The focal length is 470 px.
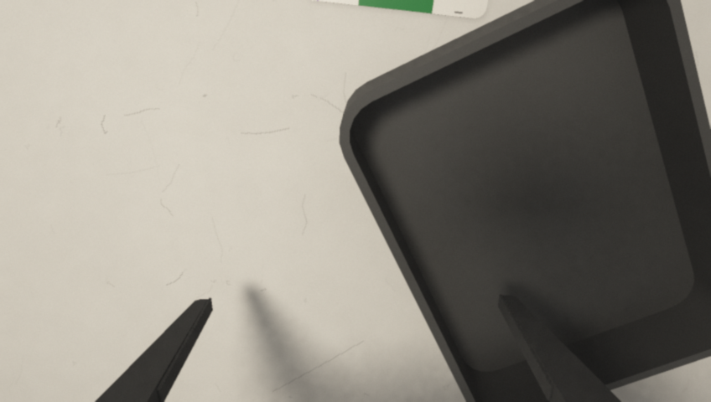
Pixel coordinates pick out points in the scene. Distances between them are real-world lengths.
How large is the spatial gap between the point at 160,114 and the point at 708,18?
168 millimetres

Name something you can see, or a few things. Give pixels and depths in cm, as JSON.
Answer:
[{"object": "tray", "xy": [547, 189], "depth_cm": 15.4}]

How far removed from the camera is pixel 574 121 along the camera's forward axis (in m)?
0.146

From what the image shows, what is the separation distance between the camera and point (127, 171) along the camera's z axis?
6.21 inches

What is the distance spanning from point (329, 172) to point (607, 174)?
0.293 feet

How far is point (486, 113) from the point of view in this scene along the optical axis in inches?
5.75

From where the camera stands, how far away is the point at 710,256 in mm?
147

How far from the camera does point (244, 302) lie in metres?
0.174

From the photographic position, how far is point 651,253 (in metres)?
0.161

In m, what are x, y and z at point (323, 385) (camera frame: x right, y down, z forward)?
(-0.013, 0.073, 0.186)

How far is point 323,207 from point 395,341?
6.0 cm

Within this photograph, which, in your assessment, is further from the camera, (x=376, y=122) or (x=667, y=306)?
(x=667, y=306)

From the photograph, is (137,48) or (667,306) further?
(667,306)

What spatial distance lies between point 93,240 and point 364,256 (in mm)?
95

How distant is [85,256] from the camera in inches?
6.65

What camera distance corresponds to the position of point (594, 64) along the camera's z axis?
14.0 centimetres

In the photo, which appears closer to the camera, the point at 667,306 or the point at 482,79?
the point at 482,79

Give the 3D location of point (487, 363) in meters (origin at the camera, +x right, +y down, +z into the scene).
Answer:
(0.049, 0.061, 0.177)
